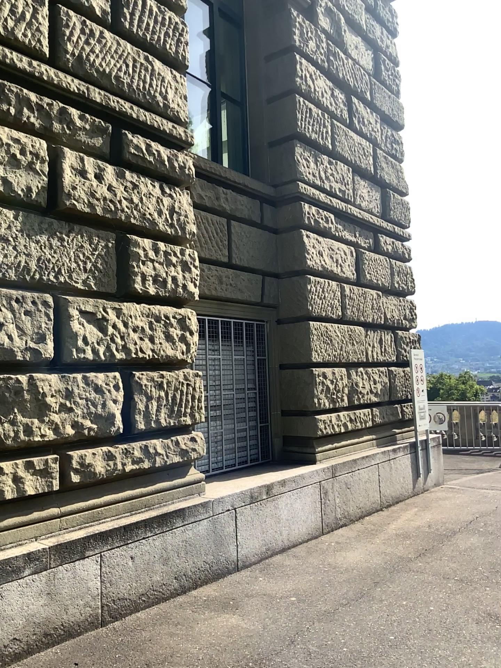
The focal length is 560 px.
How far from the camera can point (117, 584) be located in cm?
356

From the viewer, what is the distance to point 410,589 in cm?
401

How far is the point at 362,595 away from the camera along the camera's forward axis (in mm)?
3926

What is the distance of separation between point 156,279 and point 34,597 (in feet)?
7.43

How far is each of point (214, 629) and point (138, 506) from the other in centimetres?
98

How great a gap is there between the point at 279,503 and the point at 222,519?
2.44 feet

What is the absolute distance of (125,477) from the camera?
388cm

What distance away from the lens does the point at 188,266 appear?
455 cm

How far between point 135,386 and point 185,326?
69cm

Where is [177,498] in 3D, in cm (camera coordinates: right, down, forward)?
(-55, 131, 424)

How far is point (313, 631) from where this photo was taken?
3344 mm

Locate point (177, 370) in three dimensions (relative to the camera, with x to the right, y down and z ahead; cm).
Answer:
(-56, 34, 435)

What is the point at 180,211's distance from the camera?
4.56 meters

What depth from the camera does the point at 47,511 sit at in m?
3.40

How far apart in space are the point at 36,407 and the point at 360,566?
2.88 meters

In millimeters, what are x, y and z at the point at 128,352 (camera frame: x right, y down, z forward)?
(-873, 183, 3990)

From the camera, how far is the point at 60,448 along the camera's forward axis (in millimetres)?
3498
